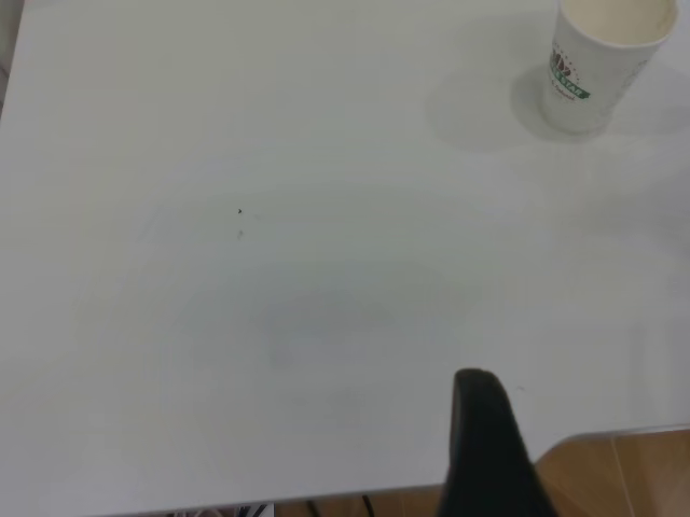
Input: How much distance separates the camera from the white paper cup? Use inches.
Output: 18.5 in.
